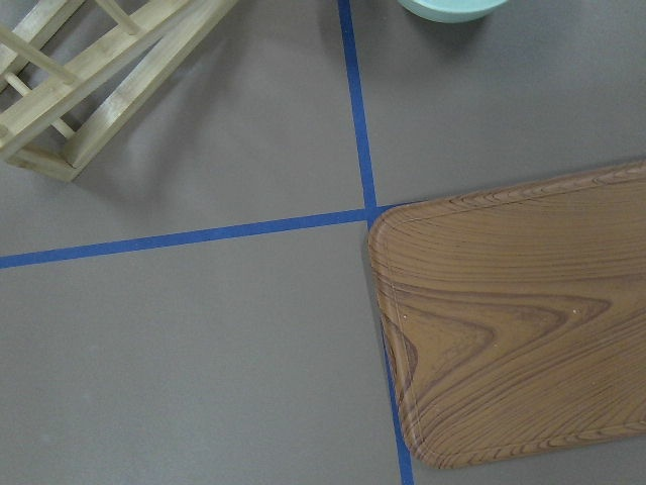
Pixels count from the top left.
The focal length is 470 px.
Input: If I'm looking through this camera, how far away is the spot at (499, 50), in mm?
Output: 397 millimeters
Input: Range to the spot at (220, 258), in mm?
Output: 403 millimeters
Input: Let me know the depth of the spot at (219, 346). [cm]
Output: 40.1 centimeters
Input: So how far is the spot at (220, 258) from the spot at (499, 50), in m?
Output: 0.295 meters
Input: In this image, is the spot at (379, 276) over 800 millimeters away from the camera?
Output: No
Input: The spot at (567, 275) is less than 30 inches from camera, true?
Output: Yes
